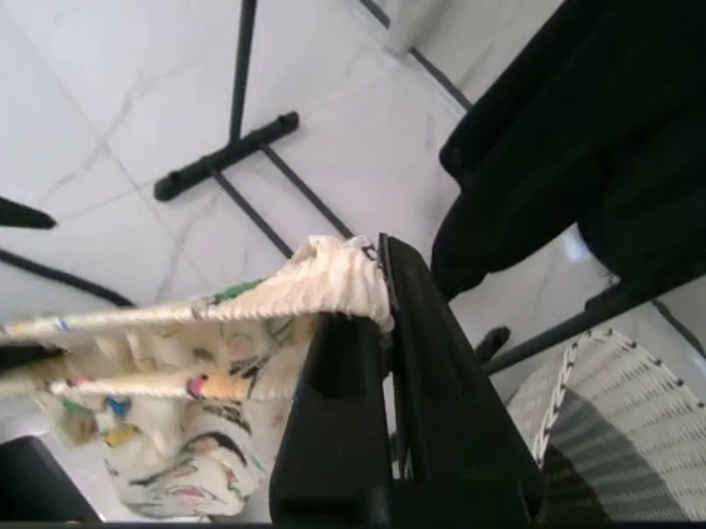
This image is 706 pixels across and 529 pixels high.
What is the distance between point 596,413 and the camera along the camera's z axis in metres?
0.742

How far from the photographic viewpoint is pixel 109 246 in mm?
936

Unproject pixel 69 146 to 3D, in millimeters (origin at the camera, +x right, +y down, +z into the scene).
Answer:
(-612, -256, 1001)

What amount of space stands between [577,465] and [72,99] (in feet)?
4.162

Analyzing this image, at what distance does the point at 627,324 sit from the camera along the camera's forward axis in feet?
4.075

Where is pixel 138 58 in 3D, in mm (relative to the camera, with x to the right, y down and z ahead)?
(-529, -510, 1152)

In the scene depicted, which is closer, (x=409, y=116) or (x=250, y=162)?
(x=250, y=162)

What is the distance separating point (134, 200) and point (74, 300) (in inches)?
9.57

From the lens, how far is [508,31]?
120.4cm

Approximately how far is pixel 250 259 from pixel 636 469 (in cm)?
77.4

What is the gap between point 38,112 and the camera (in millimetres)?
1014

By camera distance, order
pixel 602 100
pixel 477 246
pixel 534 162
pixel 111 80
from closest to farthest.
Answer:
pixel 602 100
pixel 534 162
pixel 477 246
pixel 111 80

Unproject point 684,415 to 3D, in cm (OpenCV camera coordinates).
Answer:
(43.1, 19.7, 63.2)

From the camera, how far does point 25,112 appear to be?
3.299 ft

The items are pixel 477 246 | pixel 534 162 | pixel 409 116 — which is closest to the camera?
pixel 534 162

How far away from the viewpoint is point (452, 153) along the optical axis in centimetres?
78.5

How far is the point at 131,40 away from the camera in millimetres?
1170

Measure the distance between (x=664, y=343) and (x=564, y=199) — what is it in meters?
1.026

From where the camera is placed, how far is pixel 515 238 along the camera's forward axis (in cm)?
54.0

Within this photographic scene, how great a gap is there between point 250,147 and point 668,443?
0.961 m

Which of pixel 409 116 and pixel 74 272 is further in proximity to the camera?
pixel 409 116

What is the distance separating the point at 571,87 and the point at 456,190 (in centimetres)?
80.7
